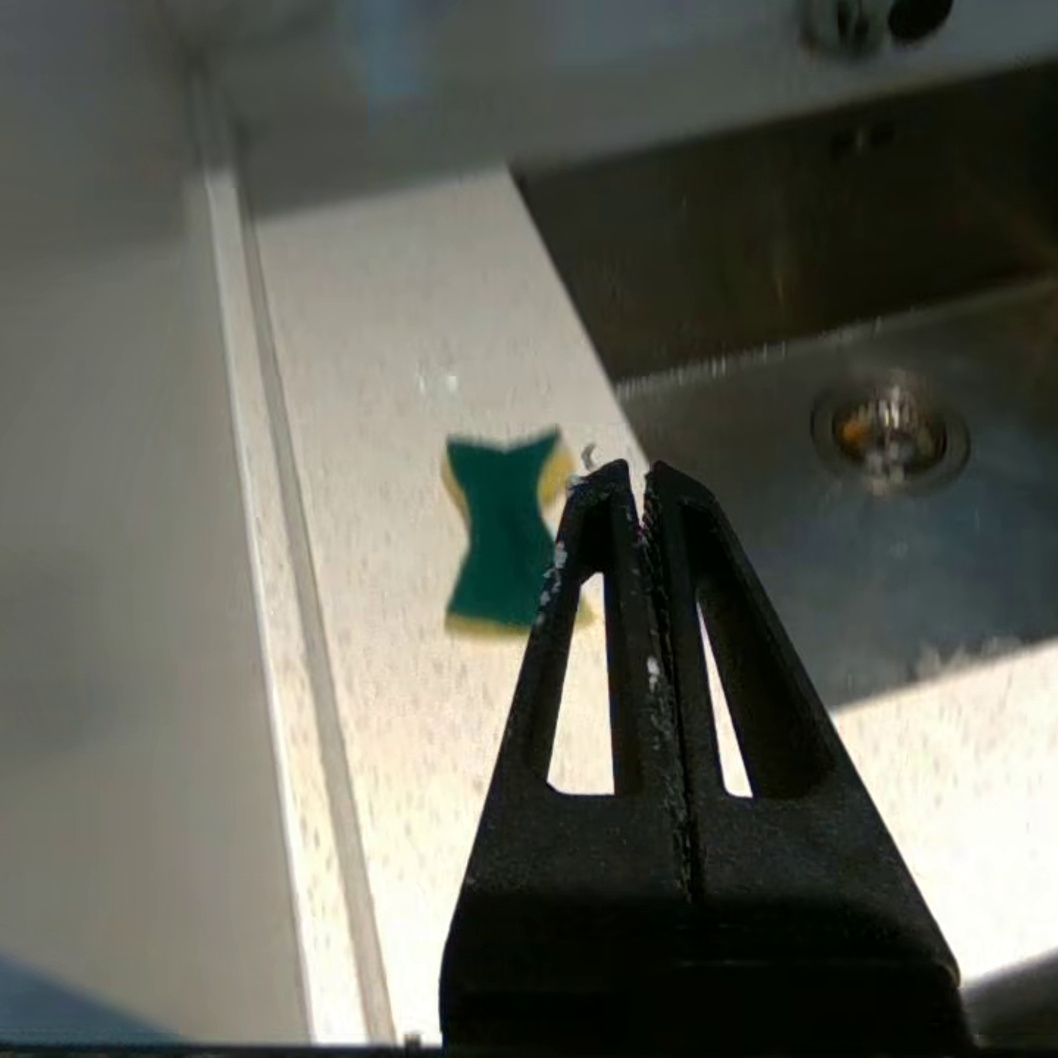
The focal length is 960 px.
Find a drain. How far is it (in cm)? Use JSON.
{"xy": [885, 431], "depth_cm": 71.1}
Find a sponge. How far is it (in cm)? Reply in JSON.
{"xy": [500, 479], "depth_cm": 39.1}
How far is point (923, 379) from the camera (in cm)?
74.0
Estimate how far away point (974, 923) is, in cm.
29.3
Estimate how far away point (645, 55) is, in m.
0.634
